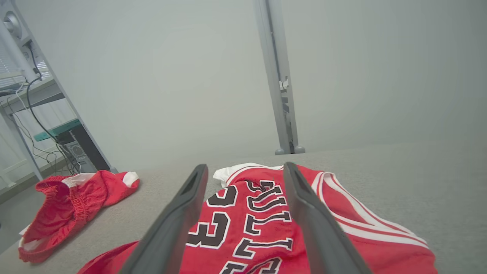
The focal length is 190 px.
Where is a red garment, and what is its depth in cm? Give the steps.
Location: (80, 193)
Opposite edges: (48, 177), (84, 224)
Apparent size = sqrt((84 - 48)^2 + (224 - 177)^2) = 59 px
True size: about 11.6 cm
Distance from the camera = focal length * true size / apparent size = 190 * 11.6 / 59 = 37.4 cm
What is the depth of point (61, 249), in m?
0.316
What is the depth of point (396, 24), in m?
0.482
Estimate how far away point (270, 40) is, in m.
0.582
